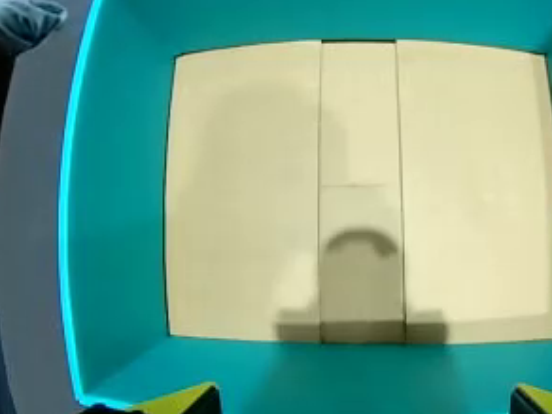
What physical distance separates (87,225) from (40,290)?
21.9 cm

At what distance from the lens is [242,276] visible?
338mm

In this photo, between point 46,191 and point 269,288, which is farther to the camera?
point 46,191

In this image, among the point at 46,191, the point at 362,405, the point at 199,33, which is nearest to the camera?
the point at 362,405

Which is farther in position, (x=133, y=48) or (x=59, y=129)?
(x=59, y=129)

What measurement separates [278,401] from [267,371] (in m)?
0.050

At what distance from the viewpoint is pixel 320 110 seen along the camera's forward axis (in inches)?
13.19

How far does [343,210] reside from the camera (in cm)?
32.3

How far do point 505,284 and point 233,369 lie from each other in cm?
22.8

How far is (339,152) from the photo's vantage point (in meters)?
0.328

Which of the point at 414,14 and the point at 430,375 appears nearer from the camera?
the point at 430,375

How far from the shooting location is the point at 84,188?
25.2 centimetres

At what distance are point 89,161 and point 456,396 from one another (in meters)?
0.280

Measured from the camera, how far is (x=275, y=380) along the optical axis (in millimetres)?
245

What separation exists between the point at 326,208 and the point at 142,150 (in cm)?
16.4

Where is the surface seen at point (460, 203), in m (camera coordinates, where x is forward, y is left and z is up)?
(0.302, -0.149, 0.005)

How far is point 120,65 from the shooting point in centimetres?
28.5

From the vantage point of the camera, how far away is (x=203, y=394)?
9.9cm

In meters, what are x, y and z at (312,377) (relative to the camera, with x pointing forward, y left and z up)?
(0.246, -0.021, -0.111)

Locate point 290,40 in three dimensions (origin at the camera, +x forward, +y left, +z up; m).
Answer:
(0.345, -0.006, 0.151)

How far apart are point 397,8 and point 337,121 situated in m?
0.108

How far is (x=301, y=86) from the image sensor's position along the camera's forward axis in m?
0.341

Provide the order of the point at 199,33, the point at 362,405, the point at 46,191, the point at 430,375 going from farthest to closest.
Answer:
the point at 46,191 → the point at 199,33 → the point at 430,375 → the point at 362,405
